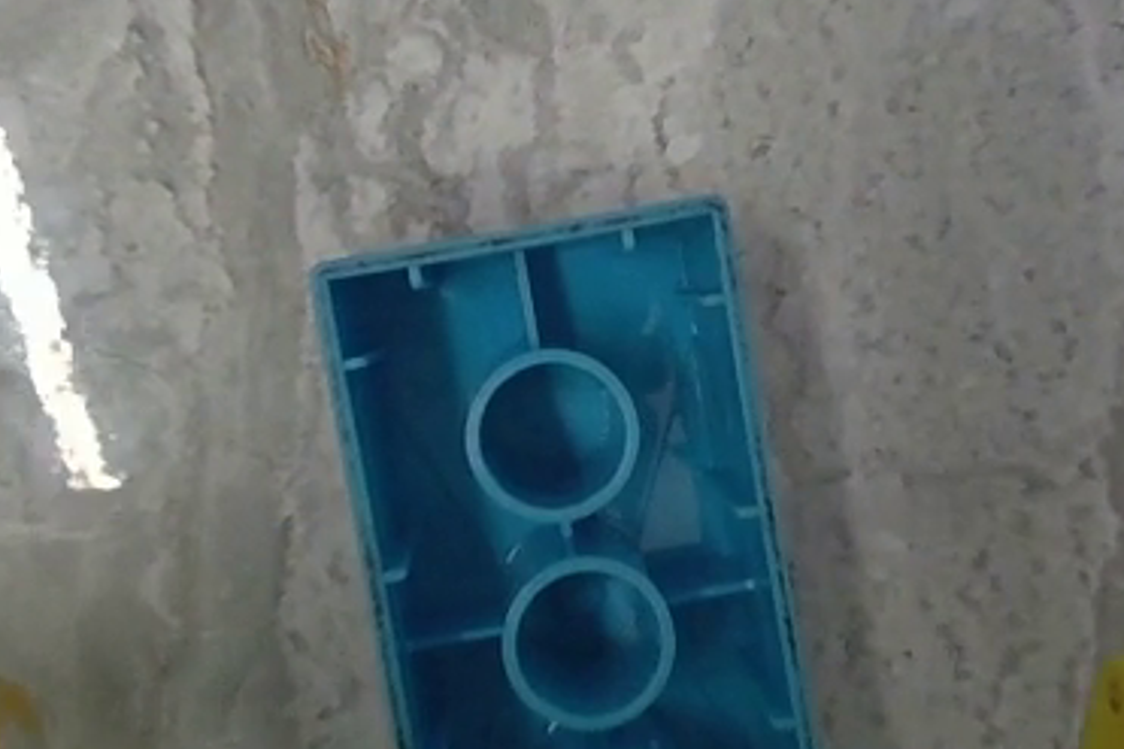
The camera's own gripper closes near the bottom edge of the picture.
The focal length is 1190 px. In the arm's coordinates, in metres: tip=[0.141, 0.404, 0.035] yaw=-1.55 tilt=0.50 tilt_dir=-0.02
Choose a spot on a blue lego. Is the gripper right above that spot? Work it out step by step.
Blue lego: at (552, 423)
Where the gripper would land: (538, 722)
Offset right in the picture ≈ 0.001 m
Offset up in the picture ≈ 0.024 m
Picture right, in the arm's axes = (cos(yaw), sin(yaw)) = (cos(-1.55), sin(-1.55)) = (0.021, -1.000)
Picture up, in the arm's axes = (-sin(yaw), cos(yaw)) = (1.000, 0.021)
Move = offset right × picture right + offset up × picture up = 0.001 × (0.021, -1.000) + 0.024 × (1.000, 0.021) = (0.024, 0.000) m
Goal = tip + move = (0.141, 0.404) + (0.024, 0.000) = (0.165, 0.404) m
Distance to move = √(0.024² + 0.000²) = 0.024 m
Lined up (within 0.02 m)? 0.024 ≥ 0.02, so no
